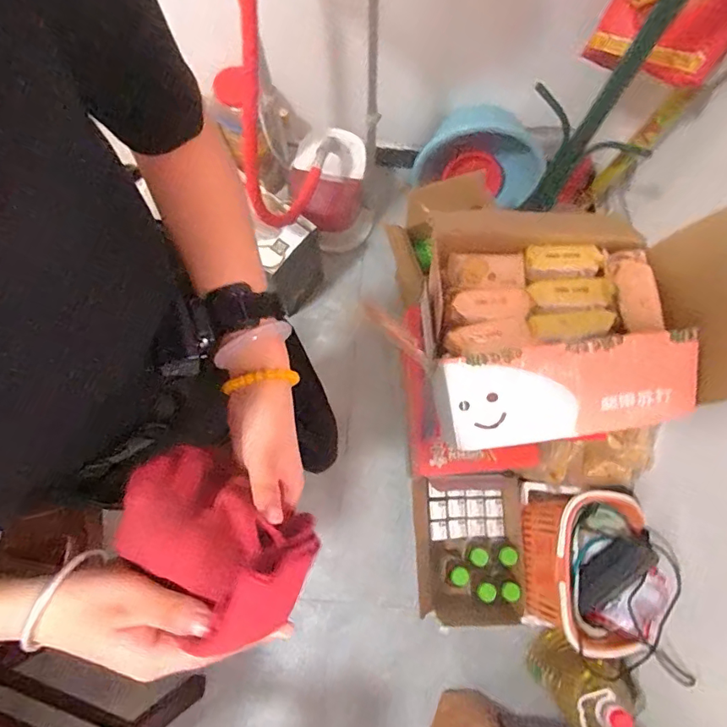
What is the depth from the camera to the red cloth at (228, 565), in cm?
30.9
